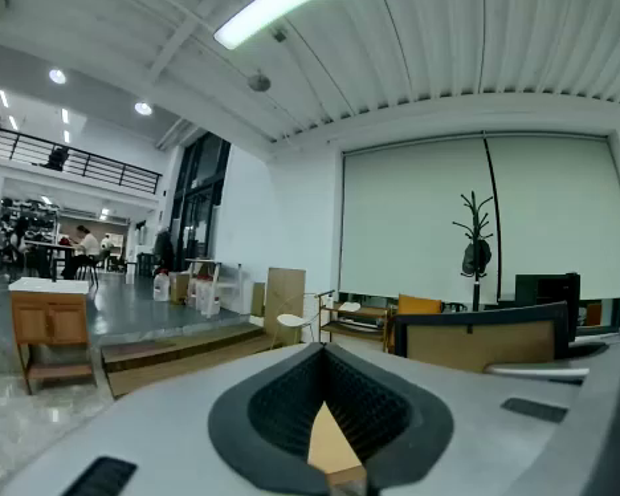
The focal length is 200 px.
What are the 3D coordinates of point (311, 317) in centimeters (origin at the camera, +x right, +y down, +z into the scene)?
(1.9, 82.6, 230.8)

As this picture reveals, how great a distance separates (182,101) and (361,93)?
1998mm

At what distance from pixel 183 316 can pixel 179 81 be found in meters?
2.82

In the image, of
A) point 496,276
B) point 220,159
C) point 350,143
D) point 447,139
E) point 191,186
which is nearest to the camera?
point 496,276

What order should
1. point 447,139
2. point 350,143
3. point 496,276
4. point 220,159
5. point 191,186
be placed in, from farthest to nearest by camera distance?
point 191,186
point 220,159
point 350,143
point 447,139
point 496,276

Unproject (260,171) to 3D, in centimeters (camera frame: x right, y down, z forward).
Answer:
(-83.3, -126.4, 318.2)

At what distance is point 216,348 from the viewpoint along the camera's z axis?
195.5 centimetres

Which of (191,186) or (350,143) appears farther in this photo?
(191,186)

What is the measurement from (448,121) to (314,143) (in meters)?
1.71

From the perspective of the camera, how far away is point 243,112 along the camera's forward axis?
224.1 cm

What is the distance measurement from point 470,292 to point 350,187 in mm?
1863

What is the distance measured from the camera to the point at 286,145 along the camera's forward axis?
2.82 meters

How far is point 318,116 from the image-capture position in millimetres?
2319

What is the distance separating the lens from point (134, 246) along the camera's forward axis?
5785 millimetres

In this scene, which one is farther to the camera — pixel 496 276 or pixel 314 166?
pixel 314 166

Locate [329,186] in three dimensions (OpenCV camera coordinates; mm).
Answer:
(236, -774, 2439)

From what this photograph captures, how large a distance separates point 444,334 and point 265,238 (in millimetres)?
2894

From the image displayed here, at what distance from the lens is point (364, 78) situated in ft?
5.42

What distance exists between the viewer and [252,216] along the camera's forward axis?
3.14 m

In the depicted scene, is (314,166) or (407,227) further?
(314,166)

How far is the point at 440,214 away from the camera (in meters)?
1.89

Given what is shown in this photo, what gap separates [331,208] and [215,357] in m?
2.07

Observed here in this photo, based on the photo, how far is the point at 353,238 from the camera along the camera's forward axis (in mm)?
2415
